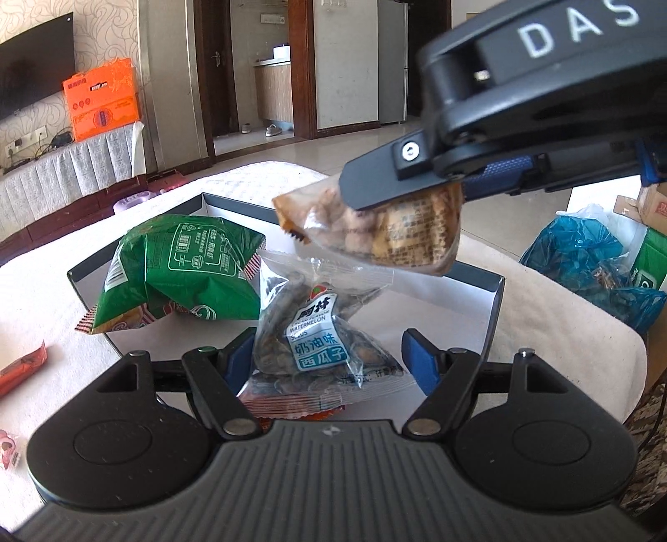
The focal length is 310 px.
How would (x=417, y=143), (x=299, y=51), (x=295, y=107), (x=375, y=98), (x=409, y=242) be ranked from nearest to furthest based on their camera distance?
(x=417, y=143)
(x=409, y=242)
(x=299, y=51)
(x=295, y=107)
(x=375, y=98)

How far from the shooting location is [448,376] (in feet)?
0.261

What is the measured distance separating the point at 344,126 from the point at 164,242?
2.905 metres

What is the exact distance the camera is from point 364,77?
2.641 meters

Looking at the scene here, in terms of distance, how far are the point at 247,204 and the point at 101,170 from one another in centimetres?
161.5

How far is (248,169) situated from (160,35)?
1911mm

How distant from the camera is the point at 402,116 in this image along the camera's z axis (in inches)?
127.61

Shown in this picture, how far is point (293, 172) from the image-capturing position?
1.463 feet

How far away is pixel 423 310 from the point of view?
202 mm

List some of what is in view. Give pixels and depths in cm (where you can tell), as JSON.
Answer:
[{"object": "blue plastic bag", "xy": [583, 258]}, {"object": "green snack packet", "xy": [179, 270], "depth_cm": 14.9}, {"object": "dark-rimmed white box", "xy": [496, 300], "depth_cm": 17.6}]

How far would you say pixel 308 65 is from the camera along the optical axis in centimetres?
223.8

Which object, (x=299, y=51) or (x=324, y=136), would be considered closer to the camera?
(x=299, y=51)

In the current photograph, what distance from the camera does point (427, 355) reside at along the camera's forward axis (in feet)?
0.334

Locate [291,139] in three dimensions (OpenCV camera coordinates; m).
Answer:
(-0.384, -1.082, 2.659)

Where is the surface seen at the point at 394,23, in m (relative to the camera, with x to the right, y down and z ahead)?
(0.645, -2.491, 2.541)

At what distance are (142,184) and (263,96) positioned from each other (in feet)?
7.108

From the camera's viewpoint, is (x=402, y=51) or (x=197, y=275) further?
(x=402, y=51)

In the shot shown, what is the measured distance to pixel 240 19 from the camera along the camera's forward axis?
2.582 meters
